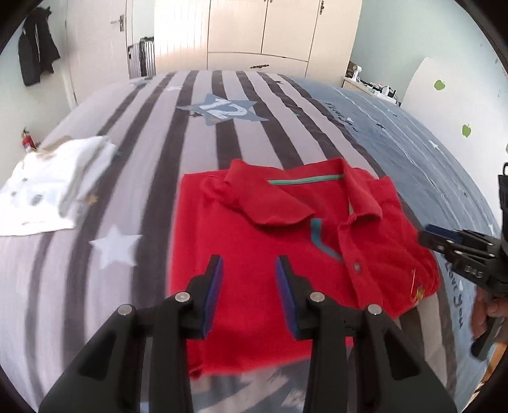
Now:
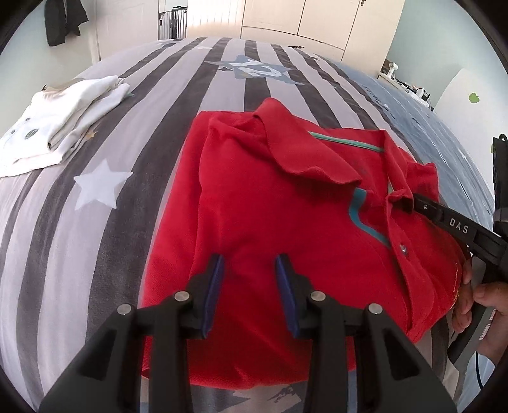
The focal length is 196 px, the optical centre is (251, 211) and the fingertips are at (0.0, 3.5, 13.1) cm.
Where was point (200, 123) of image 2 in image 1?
[184, 185]
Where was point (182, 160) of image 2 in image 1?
[178, 221]
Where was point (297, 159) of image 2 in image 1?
[261, 212]
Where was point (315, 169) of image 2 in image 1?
[274, 218]
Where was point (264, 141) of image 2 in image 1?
[235, 201]
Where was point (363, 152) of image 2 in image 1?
[321, 185]
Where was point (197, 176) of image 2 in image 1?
[192, 234]
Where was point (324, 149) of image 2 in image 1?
[282, 197]
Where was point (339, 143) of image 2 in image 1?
[298, 184]
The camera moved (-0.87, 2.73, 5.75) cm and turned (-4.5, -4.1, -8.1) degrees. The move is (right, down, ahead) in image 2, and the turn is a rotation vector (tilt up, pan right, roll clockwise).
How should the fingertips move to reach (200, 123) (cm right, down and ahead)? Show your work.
Match in image 1: (184, 185)
Lens distortion: too large to triangulate
Depth by eye ~ 17.3 cm
Right of the camera ~ -5.0 cm
Down from the camera ~ -8.6 cm
Offset = (right, down, depth) - fingertips = (-5.0, -8.6, 17.3) - (0.0, 3.5, 13.1) = (-5.0, -12.1, 4.2) cm
Between the fingers? no
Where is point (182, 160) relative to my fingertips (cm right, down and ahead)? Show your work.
Match in image 1: (178, 221)
Lens distortion: too large to triangulate
Depth by eye ~ 14.9 cm
Right of the camera ~ -5.6 cm
Down from the camera ~ -4.1 cm
Offset = (right, down, depth) - fingertips = (-5.6, -4.1, 14.9) - (0.0, 3.5, 13.1) = (-5.6, -7.6, 1.8) cm
Between the fingers? no
